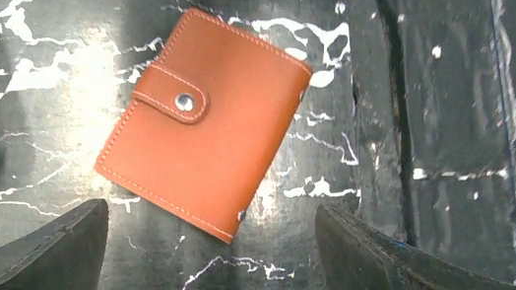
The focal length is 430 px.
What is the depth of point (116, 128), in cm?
21.7
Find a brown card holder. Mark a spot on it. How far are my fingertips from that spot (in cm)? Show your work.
Where the fingertips would meet: pixel (209, 210), depth ≈ 14.9 cm
Brown card holder: pixel (193, 143), depth ≈ 22.1 cm
Forward = object depth - fingertip depth = 22.1 - 14.9 = 7.2 cm
Right of the fingertips ≈ -0.9 cm
Down from the fingertips ≈ -2.6 cm
Distance = √(forward² + right² + down²) = √(7.2² + (-0.9)² + (-2.6)²) = 7.7 cm
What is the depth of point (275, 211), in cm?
23.6
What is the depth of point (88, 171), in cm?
22.8
